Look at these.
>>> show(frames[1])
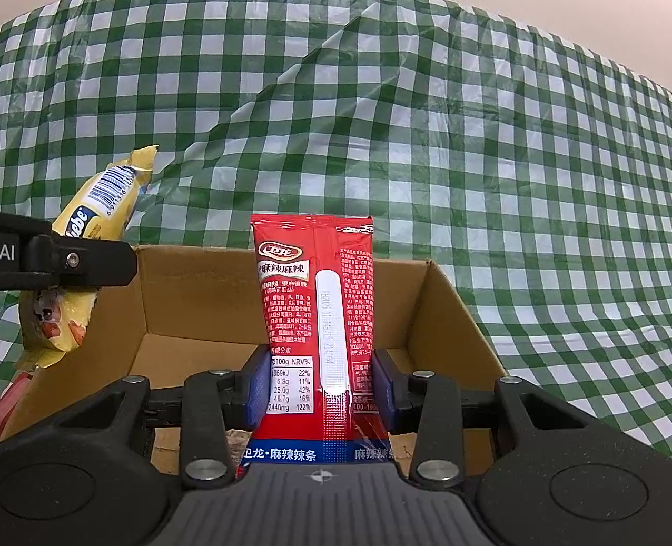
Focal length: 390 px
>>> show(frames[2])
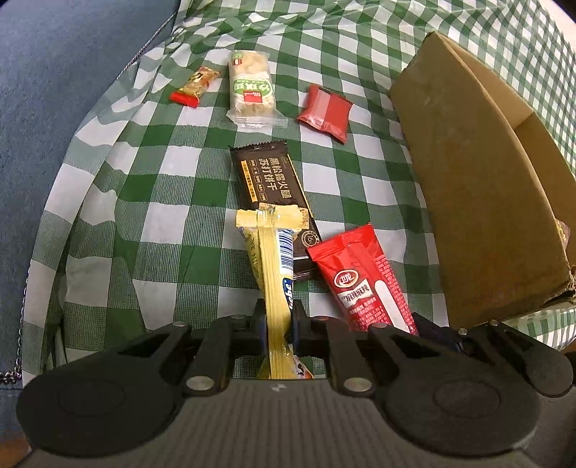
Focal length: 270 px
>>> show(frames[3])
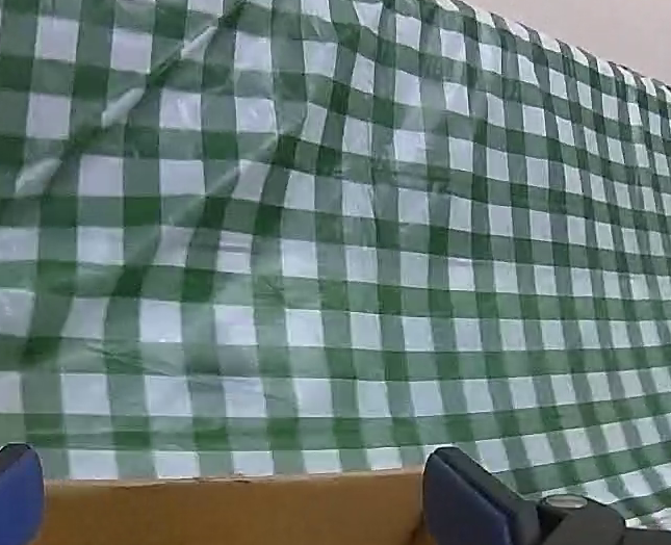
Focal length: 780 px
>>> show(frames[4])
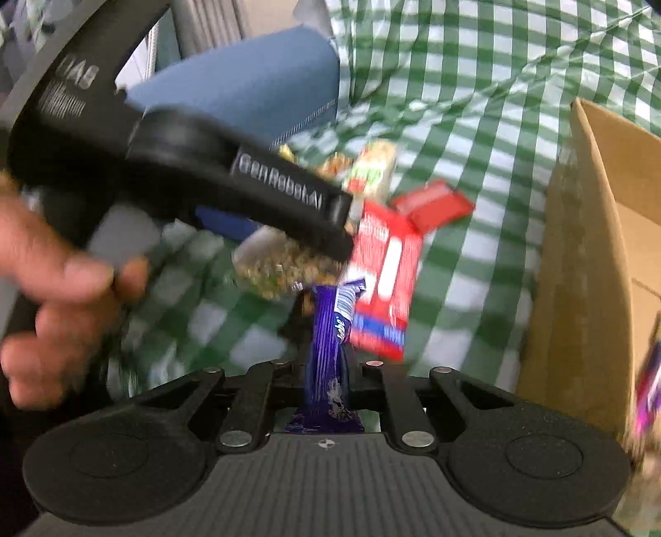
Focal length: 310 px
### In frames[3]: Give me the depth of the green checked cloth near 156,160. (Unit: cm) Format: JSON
{"value_cm": 57.2}

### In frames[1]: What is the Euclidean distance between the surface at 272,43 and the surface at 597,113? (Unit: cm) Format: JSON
{"value_cm": 60.7}

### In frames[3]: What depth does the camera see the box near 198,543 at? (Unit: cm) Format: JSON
{"value_cm": 36.8}

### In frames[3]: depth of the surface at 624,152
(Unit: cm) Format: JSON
{"value_cm": 94.7}

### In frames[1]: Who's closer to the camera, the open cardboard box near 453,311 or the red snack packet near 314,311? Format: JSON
{"value": "red snack packet"}

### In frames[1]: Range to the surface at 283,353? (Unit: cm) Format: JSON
{"value_cm": 13.6}

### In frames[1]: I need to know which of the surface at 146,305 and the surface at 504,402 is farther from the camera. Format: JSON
{"value": "surface at 146,305"}

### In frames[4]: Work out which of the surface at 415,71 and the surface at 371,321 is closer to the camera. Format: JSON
{"value": "surface at 371,321"}

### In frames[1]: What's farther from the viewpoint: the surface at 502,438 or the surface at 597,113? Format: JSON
{"value": "surface at 597,113"}

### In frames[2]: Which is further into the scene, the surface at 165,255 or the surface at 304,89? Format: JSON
{"value": "surface at 304,89"}

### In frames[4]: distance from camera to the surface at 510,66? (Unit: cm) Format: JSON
{"value_cm": 35.8}

